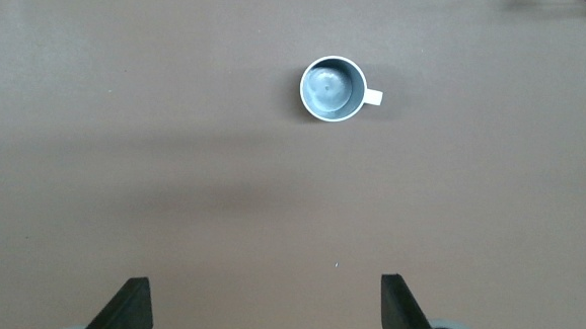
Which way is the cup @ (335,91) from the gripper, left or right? Right.
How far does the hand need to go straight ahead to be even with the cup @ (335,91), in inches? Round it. Roughly 17 inches.
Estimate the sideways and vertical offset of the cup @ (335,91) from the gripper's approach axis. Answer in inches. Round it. 3 inches right, 3 inches up.
